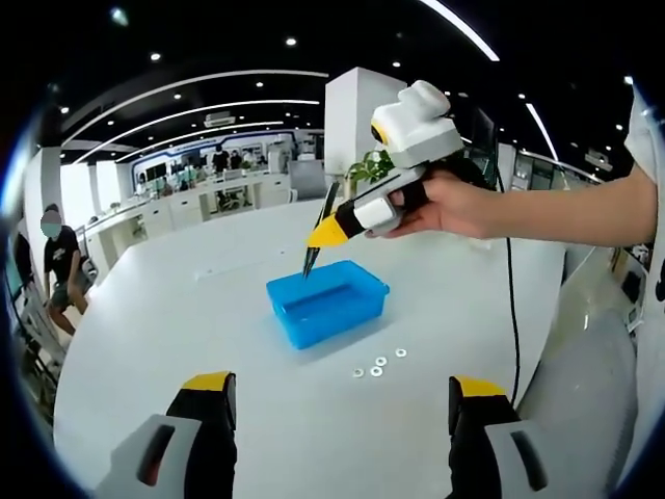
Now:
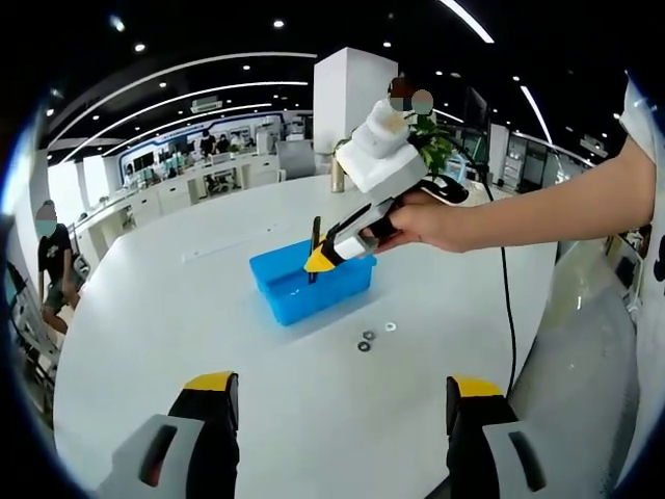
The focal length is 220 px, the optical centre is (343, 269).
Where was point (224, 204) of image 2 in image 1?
[236, 221]
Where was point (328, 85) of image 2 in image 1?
[339, 104]
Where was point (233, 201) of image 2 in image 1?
[245, 219]
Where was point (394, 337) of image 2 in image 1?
[404, 363]
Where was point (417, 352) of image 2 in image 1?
[426, 378]
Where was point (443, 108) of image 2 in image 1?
hidden
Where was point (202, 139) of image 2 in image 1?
[214, 154]
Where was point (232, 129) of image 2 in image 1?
[244, 145]
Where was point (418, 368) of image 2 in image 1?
[427, 393]
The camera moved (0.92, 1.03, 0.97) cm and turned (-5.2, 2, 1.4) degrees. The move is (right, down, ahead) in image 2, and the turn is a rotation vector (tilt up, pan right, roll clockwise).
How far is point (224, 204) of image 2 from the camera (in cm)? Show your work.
In image 1: (236, 221)
Lens distortion: too large to triangulate
Depth by eye ≈ 77.2 cm
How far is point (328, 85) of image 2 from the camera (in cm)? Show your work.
In image 1: (339, 104)
Lens distortion: too large to triangulate
Depth by eye ≈ 231.9 cm
